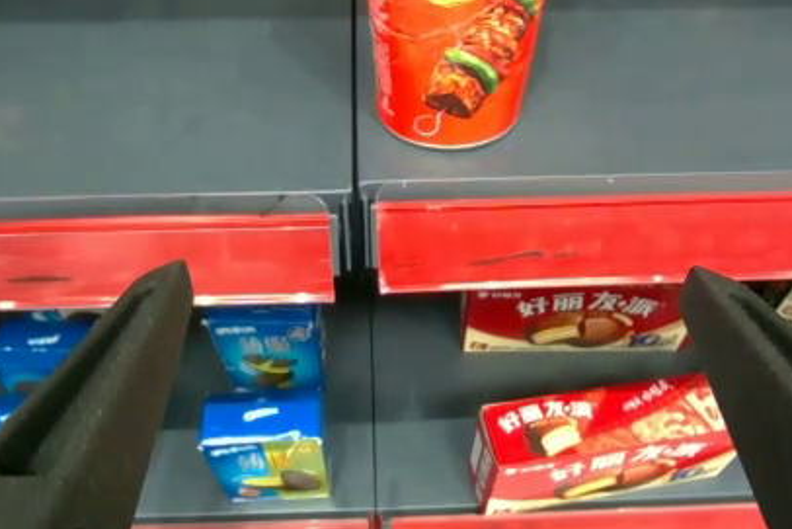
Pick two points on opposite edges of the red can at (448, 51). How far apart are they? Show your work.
Actual size ≈ 6.7 cm
Endpoints: (375, 51), (533, 51)
Apparent size = 533 − 375 = 158 px
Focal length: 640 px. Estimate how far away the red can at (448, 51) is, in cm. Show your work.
Depth = focal length × actual size / apparent size = 640 × 6.7 / 158 = 27.1 cm
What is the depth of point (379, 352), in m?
0.69
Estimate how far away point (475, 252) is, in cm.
29.2
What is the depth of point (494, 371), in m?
0.67
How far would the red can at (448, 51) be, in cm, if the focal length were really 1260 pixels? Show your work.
Depth = focal length × actual size / apparent size = 1260 × 6.7 / 158 = 53.4 cm
